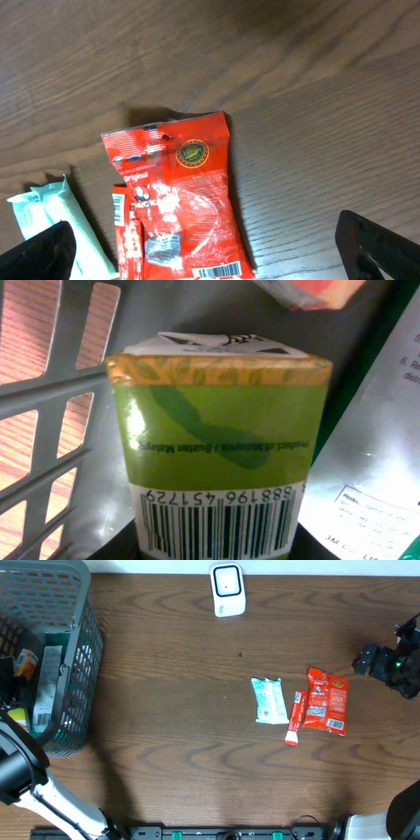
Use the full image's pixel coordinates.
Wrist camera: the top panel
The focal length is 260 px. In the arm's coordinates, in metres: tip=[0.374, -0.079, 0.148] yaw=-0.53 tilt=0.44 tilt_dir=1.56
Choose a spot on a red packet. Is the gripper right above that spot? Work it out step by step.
Red packet: pixel (181, 201)
Going straight down, the gripper lands at: (237, 172)
Offset right in the image ≈ -0.045 m
Offset up in the image ≈ -0.023 m
Image right, in the arm's axes = (cos(yaw), sin(yaw)) = (cos(-0.53), sin(-0.53)) = (0.863, -0.506)
Image up, in the arm's axes = (-sin(yaw), cos(yaw)) = (0.506, 0.863)
Move = offset right · image right + offset up · image up = -0.045 · (0.863, -0.506) + (-0.023) · (0.506, 0.863) = (-0.050, 0.003) m
Target = tip + move = (0.374, -0.079) + (-0.050, 0.003) = (0.324, -0.076) m
Length of the move = √((-0.050)² + 0.003²) = 0.050 m
Lined up (within 0.02 m)? 0.050 ≥ 0.02, so no
